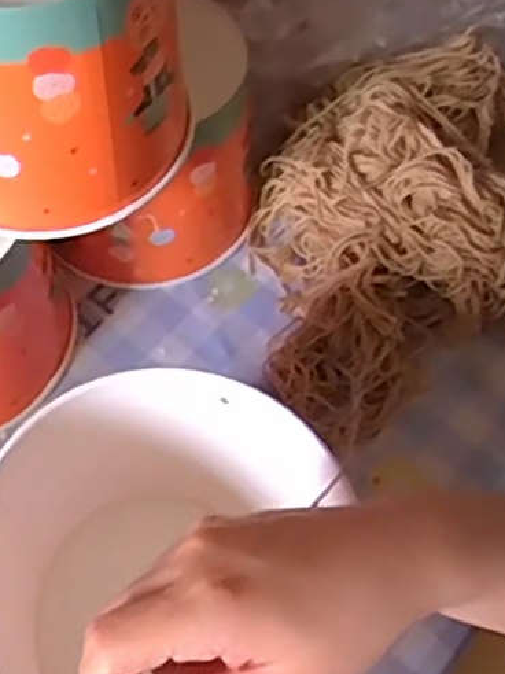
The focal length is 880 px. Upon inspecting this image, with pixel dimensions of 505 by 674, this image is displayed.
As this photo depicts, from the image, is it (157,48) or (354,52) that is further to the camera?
(354,52)

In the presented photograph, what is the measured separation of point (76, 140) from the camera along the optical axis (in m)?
0.392

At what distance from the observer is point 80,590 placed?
0.489 metres

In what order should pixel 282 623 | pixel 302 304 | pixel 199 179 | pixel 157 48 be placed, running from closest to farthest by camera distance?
pixel 282 623 < pixel 157 48 < pixel 199 179 < pixel 302 304

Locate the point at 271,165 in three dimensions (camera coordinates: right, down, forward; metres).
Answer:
(0.012, -0.117, 0.594)

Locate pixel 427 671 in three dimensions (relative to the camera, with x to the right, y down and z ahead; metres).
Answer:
(0.087, 0.170, 0.495)

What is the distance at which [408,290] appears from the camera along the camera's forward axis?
57.3 cm

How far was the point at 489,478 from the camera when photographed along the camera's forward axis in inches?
22.26

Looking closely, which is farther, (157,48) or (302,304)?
(302,304)

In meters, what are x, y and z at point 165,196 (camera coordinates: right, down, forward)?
(-0.053, -0.085, 0.523)

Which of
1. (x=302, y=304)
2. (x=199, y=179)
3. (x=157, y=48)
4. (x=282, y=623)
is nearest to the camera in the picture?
(x=282, y=623)

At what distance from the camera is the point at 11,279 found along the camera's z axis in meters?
0.450

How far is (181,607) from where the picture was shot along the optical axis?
0.282 metres

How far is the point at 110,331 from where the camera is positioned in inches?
22.45

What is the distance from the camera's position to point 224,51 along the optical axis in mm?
514

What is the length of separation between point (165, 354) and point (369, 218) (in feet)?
0.512

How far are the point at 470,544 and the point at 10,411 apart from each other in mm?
289

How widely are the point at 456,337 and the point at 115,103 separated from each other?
0.306 metres

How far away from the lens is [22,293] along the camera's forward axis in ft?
1.546

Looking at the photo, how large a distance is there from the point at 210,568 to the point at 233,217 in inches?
13.97

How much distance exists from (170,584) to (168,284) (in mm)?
319

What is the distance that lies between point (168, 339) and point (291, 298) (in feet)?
0.286

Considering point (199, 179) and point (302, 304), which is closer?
point (199, 179)
